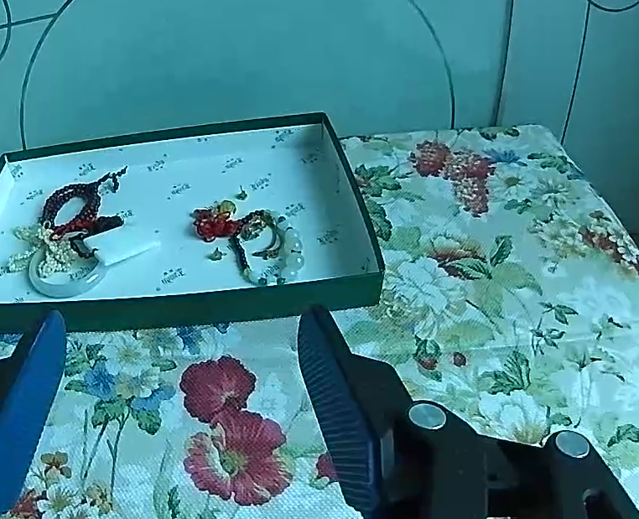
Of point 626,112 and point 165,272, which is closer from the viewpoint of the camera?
point 165,272

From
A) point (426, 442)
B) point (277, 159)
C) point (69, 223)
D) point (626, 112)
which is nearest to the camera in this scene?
point (426, 442)

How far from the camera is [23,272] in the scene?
14.93 inches

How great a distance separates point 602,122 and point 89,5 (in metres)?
0.706

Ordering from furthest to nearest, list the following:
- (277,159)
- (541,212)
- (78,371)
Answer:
(277,159)
(541,212)
(78,371)

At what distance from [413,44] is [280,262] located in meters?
0.286

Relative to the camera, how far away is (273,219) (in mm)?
424

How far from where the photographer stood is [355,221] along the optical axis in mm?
419

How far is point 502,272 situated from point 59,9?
1.540 ft

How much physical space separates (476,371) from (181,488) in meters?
0.199

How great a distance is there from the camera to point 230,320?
0.355m

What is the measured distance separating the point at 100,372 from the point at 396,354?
0.651ft

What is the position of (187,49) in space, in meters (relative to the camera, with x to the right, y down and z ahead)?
(-0.126, -0.208, 0.472)

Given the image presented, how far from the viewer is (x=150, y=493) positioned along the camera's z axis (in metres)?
0.266

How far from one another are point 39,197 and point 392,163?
1.137 ft

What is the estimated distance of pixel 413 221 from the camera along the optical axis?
438 millimetres

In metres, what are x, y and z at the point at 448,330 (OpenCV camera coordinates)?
(0.093, 0.051, 0.358)

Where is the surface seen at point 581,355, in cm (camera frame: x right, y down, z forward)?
(19.6, 7.4, 34.2)

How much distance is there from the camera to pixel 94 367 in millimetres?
324

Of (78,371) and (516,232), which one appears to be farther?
(516,232)

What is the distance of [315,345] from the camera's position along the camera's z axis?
0.380 ft

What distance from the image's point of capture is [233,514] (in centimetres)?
26.2
